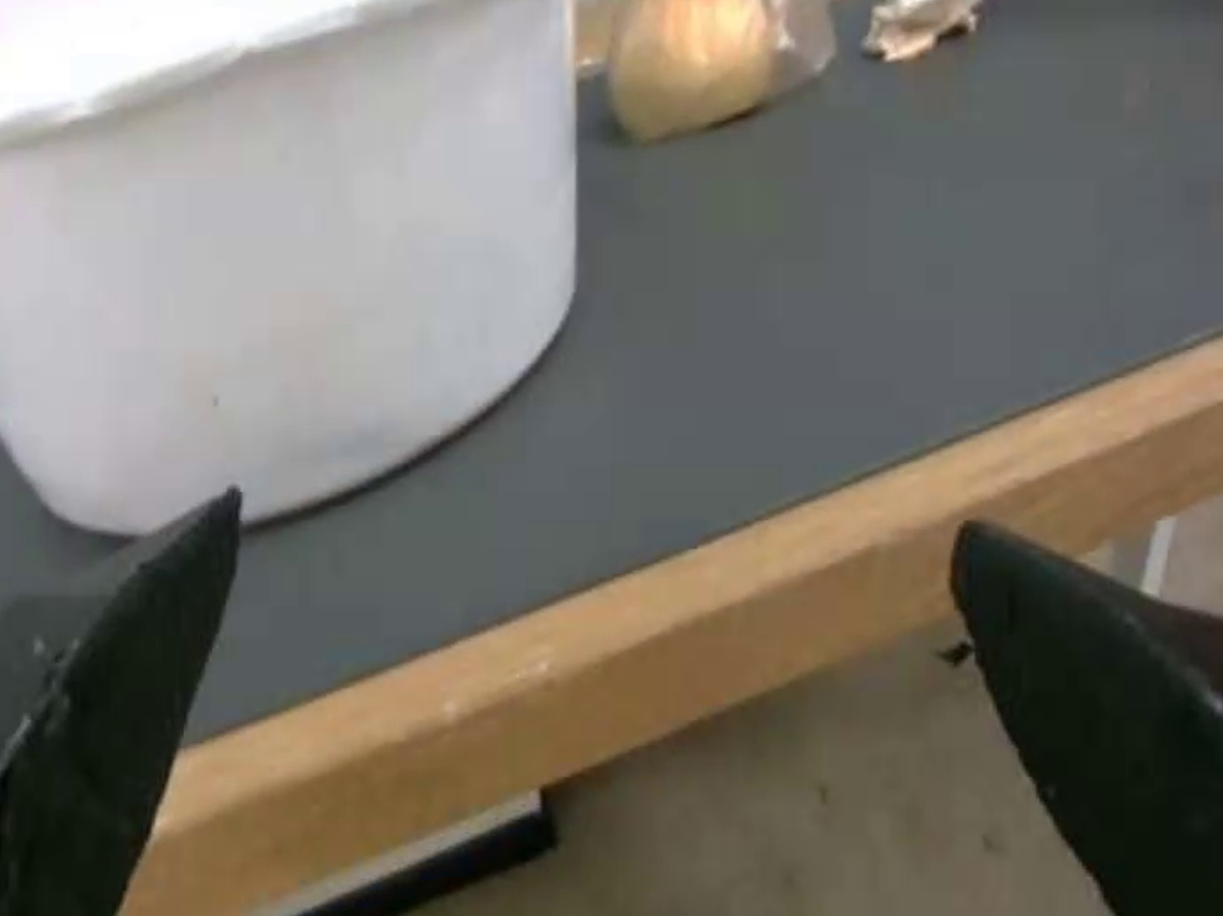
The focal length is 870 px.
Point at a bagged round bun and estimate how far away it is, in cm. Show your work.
Location: (696, 24)
Endpoints: (612, 42), (773, 23)
Span in pixels = sqrt((773 - 612)^2 + (42 - 23)^2) = 162 px
True span ≈ 7.2 cm
Depth = focal length * true span / span in pixels = 870 * 7.2 / 162 = 38.7 cm
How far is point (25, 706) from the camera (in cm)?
8.0
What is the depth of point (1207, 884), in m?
0.080
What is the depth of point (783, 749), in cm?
114.8
